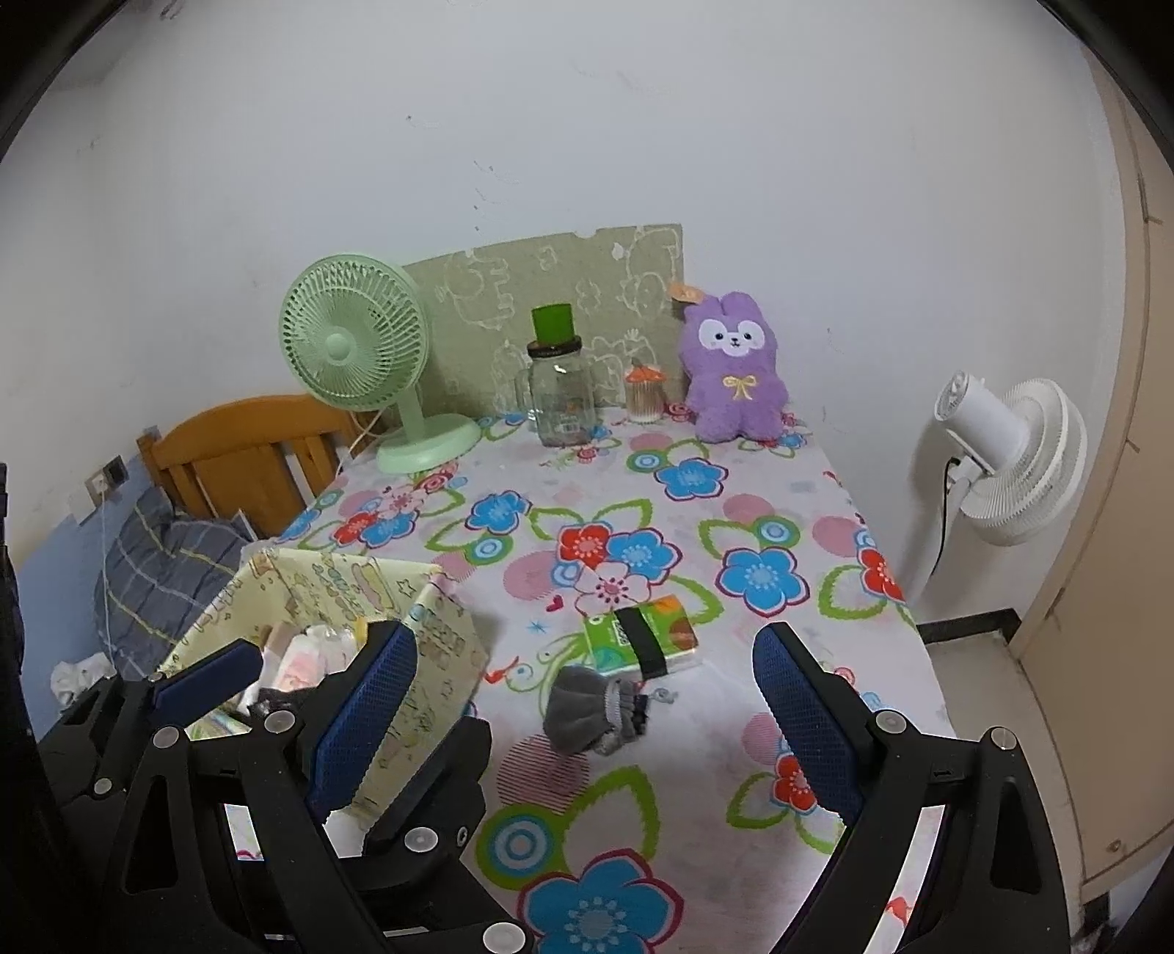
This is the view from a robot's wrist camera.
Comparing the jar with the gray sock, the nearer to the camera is the gray sock.
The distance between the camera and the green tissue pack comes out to 29.7 centimeters.
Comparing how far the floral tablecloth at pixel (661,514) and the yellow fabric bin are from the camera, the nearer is the yellow fabric bin.
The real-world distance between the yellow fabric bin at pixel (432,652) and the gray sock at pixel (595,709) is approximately 10.2 centimeters.
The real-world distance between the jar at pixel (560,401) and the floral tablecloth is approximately 21.6 centimeters.
